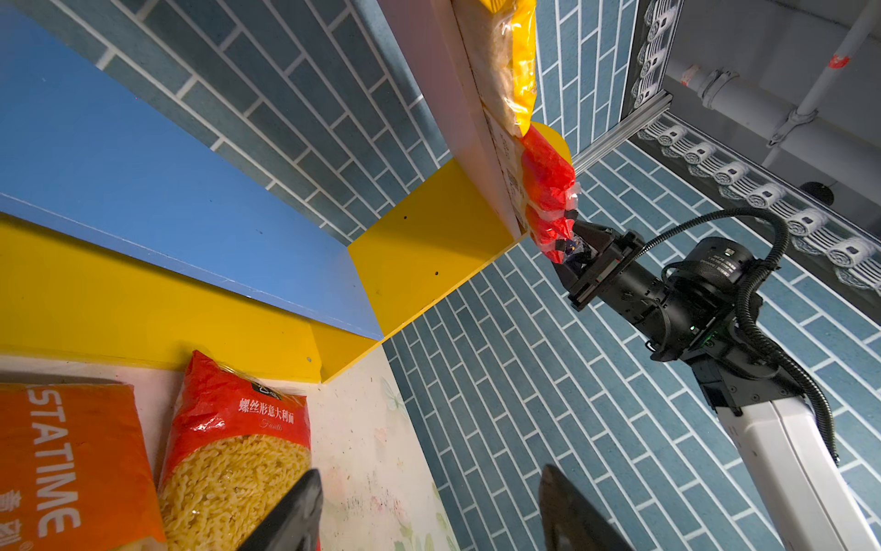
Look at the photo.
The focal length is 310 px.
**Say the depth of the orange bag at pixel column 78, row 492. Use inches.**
7.3 inches

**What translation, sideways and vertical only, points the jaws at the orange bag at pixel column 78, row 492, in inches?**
8.3 inches left, 3.6 inches down

